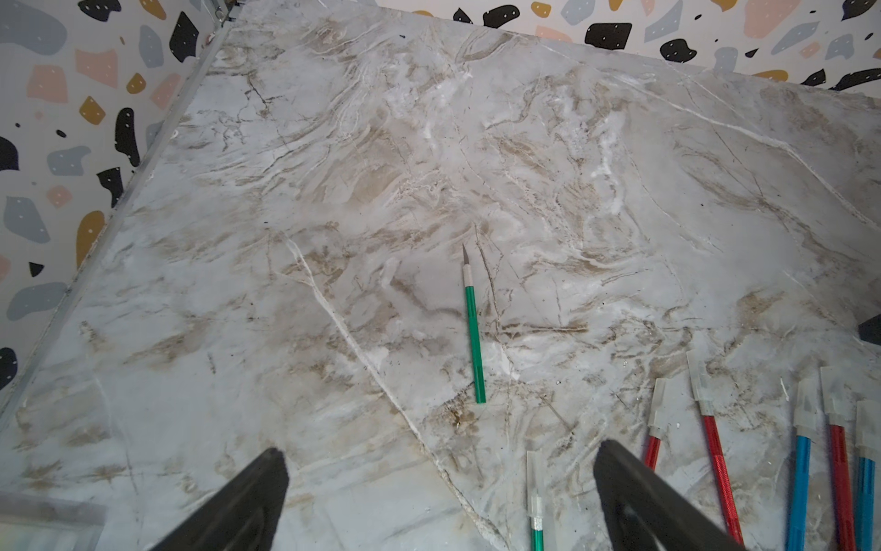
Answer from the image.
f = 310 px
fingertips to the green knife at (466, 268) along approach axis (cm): 20.0
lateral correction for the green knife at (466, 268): right
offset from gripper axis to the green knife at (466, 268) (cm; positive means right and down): [2.9, 2.8]
